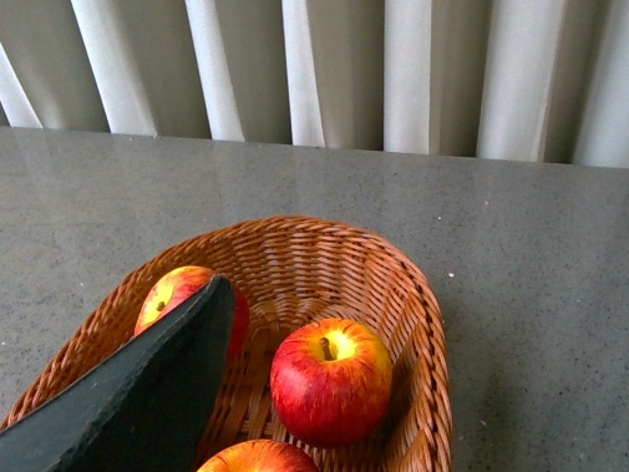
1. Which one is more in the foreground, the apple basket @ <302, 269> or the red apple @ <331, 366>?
red apple
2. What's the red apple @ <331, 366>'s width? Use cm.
7.0
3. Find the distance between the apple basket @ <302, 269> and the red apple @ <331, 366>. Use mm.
160
